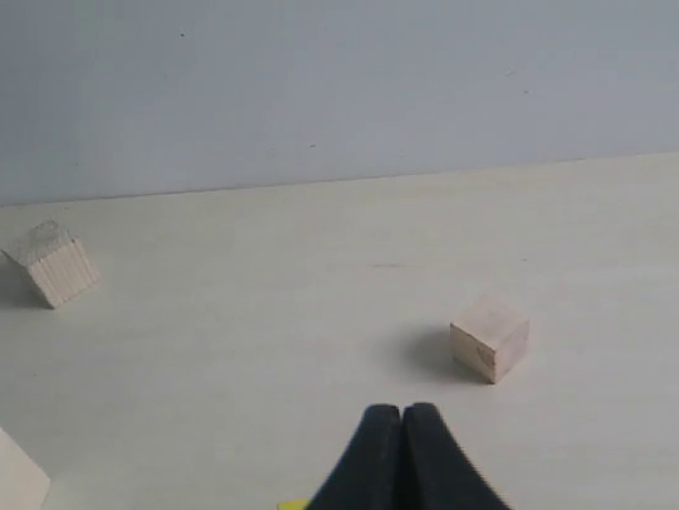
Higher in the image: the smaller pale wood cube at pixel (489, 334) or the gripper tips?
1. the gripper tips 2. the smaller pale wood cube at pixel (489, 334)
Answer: 2. the smaller pale wood cube at pixel (489, 334)
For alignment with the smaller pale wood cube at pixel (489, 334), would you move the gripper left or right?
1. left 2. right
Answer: 2. right
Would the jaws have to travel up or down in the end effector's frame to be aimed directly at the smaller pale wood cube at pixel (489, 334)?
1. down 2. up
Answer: 1. down
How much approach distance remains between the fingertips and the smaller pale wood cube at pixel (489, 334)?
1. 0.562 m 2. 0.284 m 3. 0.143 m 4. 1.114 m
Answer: 2. 0.284 m
